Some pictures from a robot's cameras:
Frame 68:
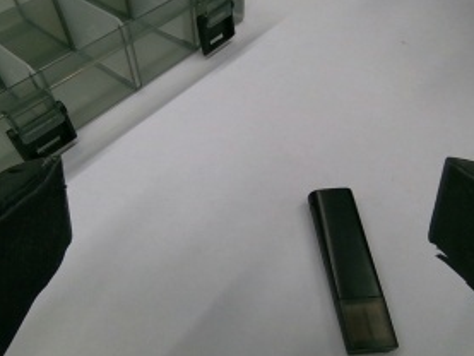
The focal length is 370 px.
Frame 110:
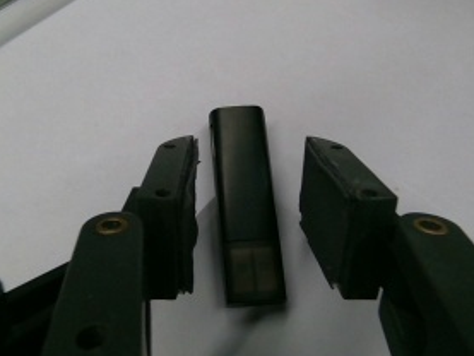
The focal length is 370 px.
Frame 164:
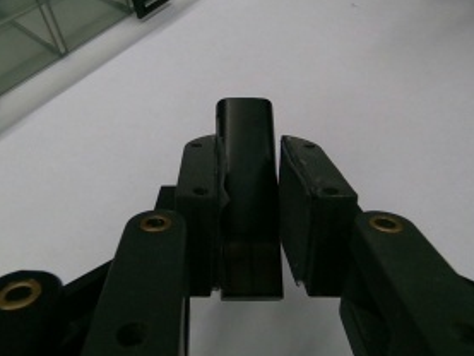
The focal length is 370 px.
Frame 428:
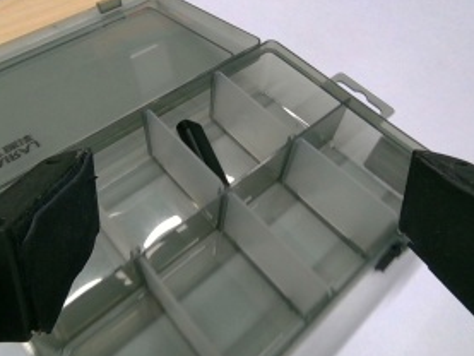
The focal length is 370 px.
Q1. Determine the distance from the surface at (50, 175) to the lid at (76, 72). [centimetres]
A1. 19.7 centimetres

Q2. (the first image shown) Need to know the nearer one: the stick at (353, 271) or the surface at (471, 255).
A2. the surface at (471, 255)

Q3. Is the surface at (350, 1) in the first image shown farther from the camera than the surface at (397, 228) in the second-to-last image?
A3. yes

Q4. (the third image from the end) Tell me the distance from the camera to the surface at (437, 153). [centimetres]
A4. 12.6 centimetres

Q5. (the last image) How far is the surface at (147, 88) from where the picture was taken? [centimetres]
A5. 25.0 centimetres

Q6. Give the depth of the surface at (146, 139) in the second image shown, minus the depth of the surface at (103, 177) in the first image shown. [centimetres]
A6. -4.4 centimetres

